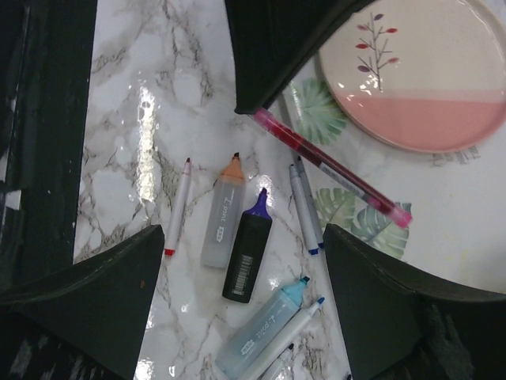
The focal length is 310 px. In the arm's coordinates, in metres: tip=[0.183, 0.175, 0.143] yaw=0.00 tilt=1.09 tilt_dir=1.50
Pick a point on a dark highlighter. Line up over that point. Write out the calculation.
Dark highlighter: at (255, 223)
Going straight down, the gripper lands at: (230, 245)
Gap right in the image ~ 0.021 m
Gap up in the image ~ 0.018 m
Image right, in the arm's axes = (cos(yaw), sin(yaw)) = (cos(0.00), sin(0.00)) = (1.000, 0.000)
Image up, in the arm's axes = (-sin(yaw), cos(yaw)) = (0.000, 1.000)
Move = gap right * image right + gap up * image up = 0.021 * (1.000, 0.000) + 0.018 * (0.000, 1.000) = (0.021, 0.018) m
Goal = tip + move = (0.183, 0.175) + (0.021, 0.018) = (0.204, 0.193) m
Distance to move = sqrt(0.021**2 + 0.018**2) = 0.028 m
Lined up to begin with (within 0.02 m)? 0.028 >= 0.02, so no
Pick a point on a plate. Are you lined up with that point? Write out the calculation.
Plate: at (413, 69)
Going straight down, the gripper lands at: (230, 245)
Gap right in the image ~ 0.185 m
Gap up in the image ~ 0.175 m
Image right, in the arm's axes = (cos(yaw), sin(yaw)) = (cos(0.00), sin(0.00)) = (1.000, 0.000)
Image up, in the arm's axes = (-sin(yaw), cos(yaw)) = (0.000, 1.000)
Move = gap right * image right + gap up * image up = 0.185 * (1.000, 0.000) + 0.175 * (0.000, 1.000) = (0.185, 0.175) m
Goal = tip + move = (0.183, 0.175) + (0.185, 0.175) = (0.368, 0.350) m
Distance to move = sqrt(0.185**2 + 0.175**2) = 0.255 m
Lined up (within 0.02 m)? 0.255 >= 0.02, so no
